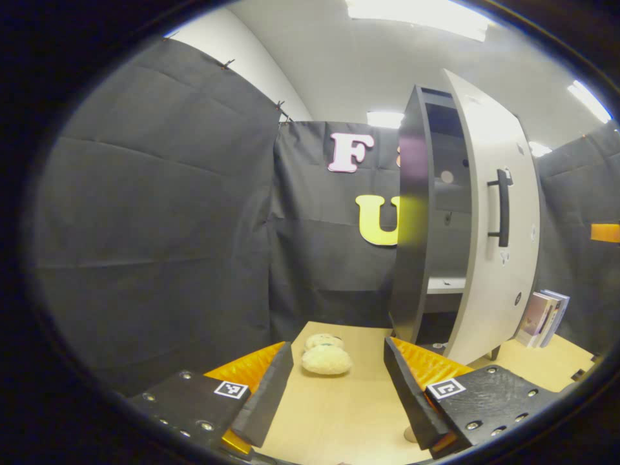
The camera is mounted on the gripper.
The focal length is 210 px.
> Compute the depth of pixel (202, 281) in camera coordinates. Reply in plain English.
The z-distance from the camera to pixel (202, 281) is 71.7cm.
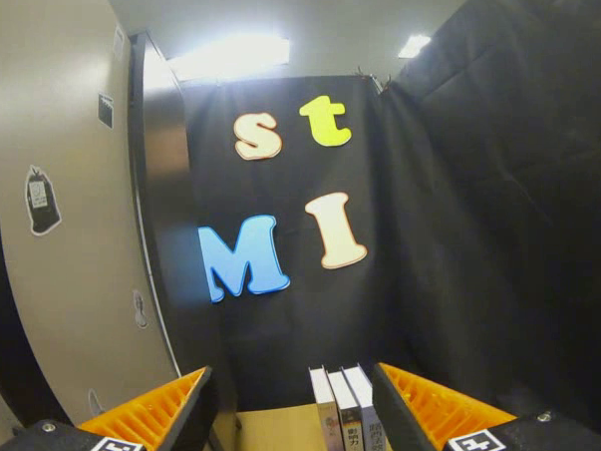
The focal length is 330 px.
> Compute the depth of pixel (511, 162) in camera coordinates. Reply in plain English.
The z-distance from the camera to pixel (511, 162) is 60.3cm.
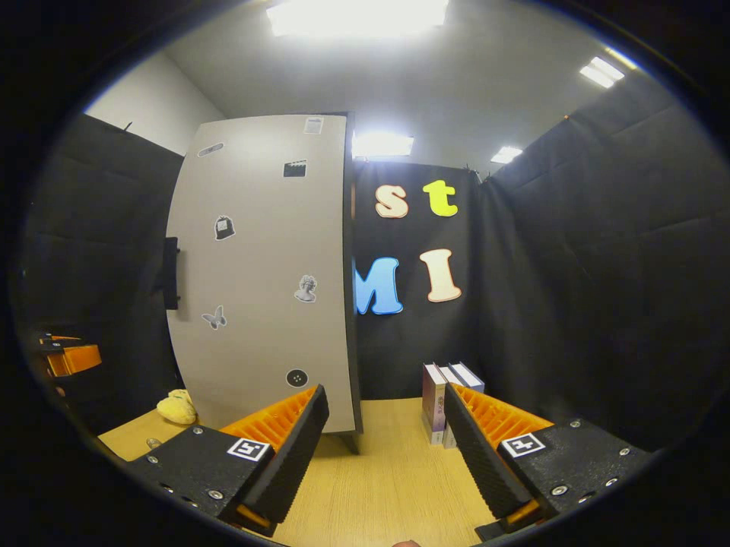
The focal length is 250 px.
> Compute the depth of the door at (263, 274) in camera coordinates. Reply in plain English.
The z-distance from the camera to the door at (263, 274) is 36.3cm.
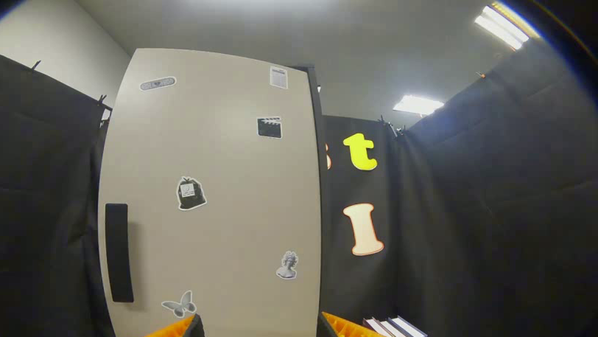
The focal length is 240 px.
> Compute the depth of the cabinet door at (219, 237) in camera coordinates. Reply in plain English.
The z-distance from the camera to the cabinet door at (219, 237) is 29.0cm.
